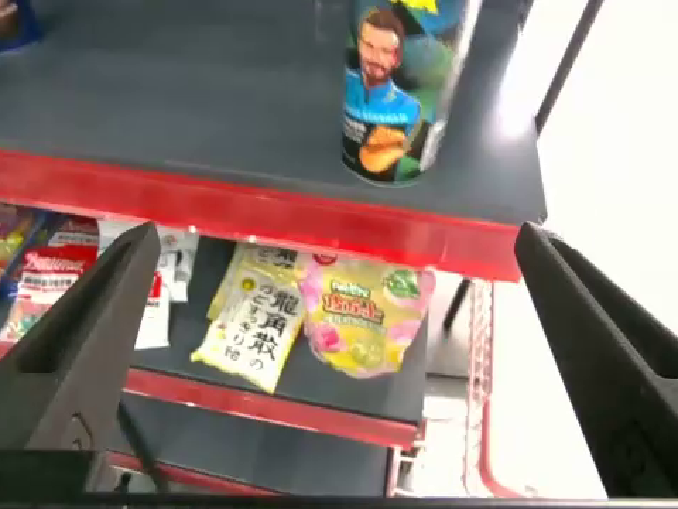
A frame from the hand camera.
the depth at pixel (0, 99)?
350 mm
In this image, which is closer: pixel (3, 447) or pixel (134, 263)?
pixel (3, 447)
How much distance separates the camera from pixel (322, 270)?
580 mm
what is distance of pixel (240, 480) to the camera
936 mm
Which has the larger depth value, pixel (360, 289) or pixel (541, 478)?
pixel (360, 289)
